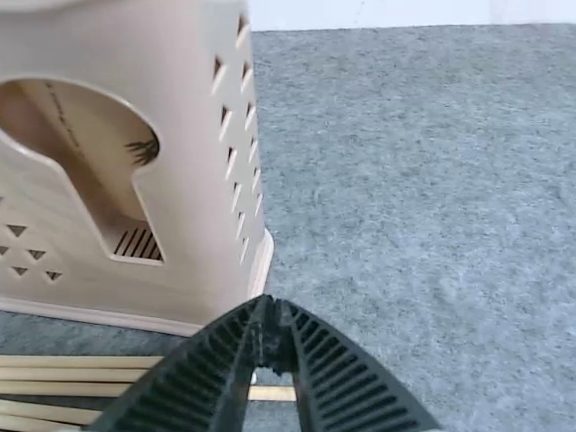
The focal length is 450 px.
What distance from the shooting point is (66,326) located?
216 millimetres

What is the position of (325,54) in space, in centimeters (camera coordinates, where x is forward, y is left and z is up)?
(38.8, -3.3, 13.9)

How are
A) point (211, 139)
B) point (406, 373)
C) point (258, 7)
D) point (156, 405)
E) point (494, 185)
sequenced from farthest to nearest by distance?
point (258, 7), point (494, 185), point (406, 373), point (211, 139), point (156, 405)

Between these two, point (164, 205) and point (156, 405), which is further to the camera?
point (164, 205)

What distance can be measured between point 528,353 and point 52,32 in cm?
21.4

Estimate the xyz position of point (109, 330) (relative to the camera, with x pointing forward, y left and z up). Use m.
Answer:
(0.214, 0.084, -0.054)

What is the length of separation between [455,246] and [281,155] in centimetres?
12.5

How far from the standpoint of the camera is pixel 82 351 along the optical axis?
0.21 meters

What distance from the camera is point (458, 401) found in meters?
0.19

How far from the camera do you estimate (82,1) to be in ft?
0.30

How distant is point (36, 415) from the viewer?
0.18m

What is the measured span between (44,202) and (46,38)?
0.07 metres

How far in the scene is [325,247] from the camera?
244mm

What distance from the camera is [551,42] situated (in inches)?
15.56

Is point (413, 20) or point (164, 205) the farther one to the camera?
point (413, 20)

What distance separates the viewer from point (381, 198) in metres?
0.27

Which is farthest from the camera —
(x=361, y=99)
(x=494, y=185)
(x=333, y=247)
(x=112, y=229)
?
(x=361, y=99)

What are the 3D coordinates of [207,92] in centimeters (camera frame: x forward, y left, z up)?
(12.3, 2.2, 3.4)

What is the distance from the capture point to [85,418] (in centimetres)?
18.3

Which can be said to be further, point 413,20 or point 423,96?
point 413,20

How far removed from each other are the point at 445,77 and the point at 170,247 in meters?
0.29

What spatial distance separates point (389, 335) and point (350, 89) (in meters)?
0.21

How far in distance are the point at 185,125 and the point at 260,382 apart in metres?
0.12
